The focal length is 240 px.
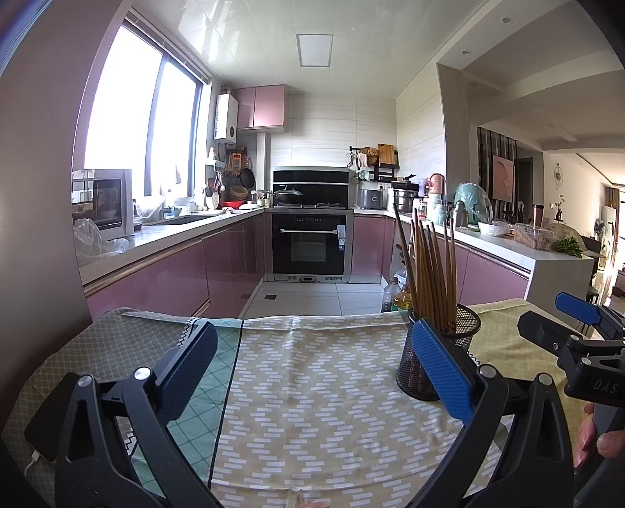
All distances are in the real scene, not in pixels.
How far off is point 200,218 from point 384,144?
2314 mm

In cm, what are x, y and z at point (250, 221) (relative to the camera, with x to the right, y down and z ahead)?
(-54.5, -27.2, 201.1)

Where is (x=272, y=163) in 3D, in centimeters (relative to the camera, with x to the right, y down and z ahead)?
(-51.7, -109.7, 279.9)

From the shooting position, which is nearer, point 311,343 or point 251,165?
point 311,343

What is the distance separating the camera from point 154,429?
1.50 inches

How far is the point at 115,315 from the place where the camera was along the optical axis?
0.321 metres

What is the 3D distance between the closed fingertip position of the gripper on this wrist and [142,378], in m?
0.094

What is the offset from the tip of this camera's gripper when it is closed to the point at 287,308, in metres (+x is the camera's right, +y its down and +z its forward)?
(-0.223, 0.431, 1.866)

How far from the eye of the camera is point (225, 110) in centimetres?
208.2

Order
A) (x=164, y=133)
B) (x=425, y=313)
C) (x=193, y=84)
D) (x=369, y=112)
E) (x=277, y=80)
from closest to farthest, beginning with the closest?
(x=425, y=313), (x=164, y=133), (x=193, y=84), (x=277, y=80), (x=369, y=112)

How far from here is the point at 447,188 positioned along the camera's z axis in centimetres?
165.7

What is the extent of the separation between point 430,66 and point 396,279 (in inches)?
77.54

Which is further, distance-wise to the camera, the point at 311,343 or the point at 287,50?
the point at 287,50

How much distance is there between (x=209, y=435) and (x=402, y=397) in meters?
0.215

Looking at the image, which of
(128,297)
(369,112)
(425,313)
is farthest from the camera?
(369,112)

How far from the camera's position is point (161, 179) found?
4.175 ft

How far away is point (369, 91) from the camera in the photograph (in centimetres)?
242.0

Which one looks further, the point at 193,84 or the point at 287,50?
the point at 193,84

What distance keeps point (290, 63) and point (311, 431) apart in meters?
2.619

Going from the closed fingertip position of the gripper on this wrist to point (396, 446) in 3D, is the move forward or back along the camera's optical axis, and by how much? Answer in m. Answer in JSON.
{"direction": "forward", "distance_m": 0.033}

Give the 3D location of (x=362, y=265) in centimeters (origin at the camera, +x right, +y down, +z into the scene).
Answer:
(51.8, 13.3, 253.0)

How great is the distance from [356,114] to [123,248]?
9.734 feet

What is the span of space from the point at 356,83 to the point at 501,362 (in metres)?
2.903

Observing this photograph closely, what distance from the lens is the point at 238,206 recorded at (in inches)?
92.06

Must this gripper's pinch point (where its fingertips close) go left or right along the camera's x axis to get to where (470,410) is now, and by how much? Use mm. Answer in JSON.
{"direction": "right", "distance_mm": 49}

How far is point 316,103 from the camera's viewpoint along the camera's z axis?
261.2 cm

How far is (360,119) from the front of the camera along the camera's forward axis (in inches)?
104.92
